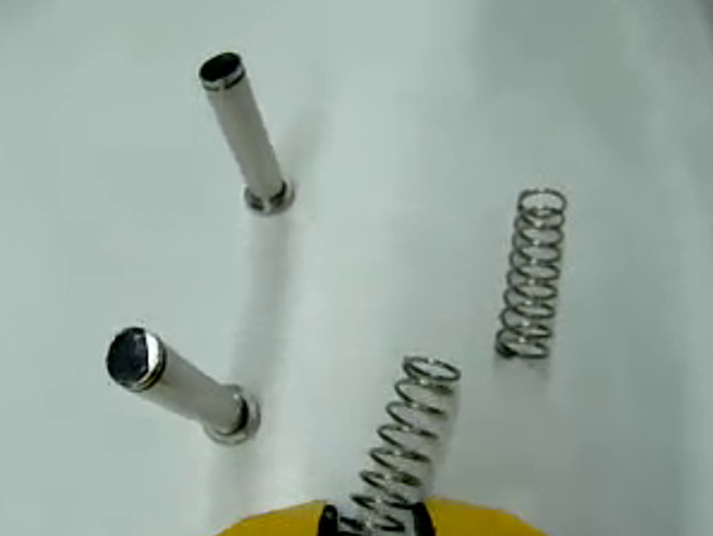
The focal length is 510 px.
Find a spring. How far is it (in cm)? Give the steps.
Pixel: (424, 403)
Opposite edges: (377, 445), (431, 466)
Size in pixels = √((431 − 377)² + (466 − 445)²) = 58 px
True size ≈ 1.5 cm
Depth = focal length × true size ÷ size in pixels = 510 × 1.5 ÷ 58 = 13.2 cm
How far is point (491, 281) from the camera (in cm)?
14.9
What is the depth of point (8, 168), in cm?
18.9
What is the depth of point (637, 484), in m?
0.119
